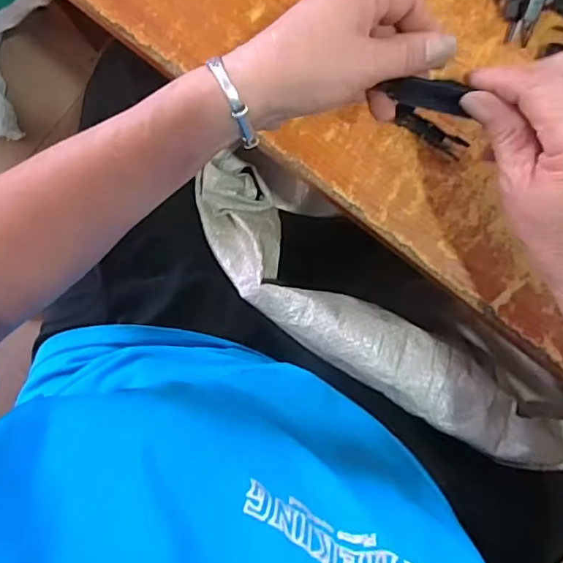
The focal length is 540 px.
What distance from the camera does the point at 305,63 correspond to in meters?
0.268

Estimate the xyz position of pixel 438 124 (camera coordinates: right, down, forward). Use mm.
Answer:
(106, -113, 379)

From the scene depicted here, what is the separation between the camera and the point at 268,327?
1.659 feet

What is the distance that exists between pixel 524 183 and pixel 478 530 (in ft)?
1.040

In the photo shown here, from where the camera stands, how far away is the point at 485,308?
38.7cm

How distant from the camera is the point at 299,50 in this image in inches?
10.51

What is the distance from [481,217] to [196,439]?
236mm

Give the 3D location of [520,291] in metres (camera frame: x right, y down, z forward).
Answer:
(0.153, 0.001, 0.385)

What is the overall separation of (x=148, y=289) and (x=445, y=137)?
0.268 m

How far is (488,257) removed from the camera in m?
0.386

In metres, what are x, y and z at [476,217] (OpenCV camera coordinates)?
(0.128, -0.048, 0.383)

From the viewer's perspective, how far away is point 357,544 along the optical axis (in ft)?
0.948

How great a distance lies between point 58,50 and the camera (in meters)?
0.915

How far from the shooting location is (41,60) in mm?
914

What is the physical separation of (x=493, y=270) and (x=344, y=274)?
209 mm

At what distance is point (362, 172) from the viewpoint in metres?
0.379
